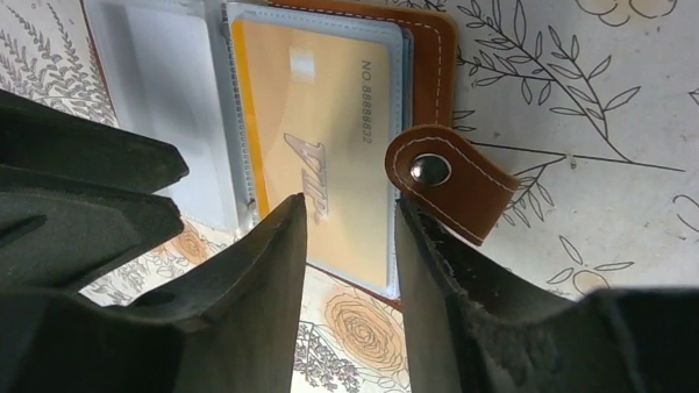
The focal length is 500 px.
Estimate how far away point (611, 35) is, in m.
0.106
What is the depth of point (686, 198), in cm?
11.1
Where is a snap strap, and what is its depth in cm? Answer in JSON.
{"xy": [450, 184], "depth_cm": 13.4}
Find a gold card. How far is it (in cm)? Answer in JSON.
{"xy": [319, 140], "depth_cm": 15.4}
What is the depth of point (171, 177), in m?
0.177
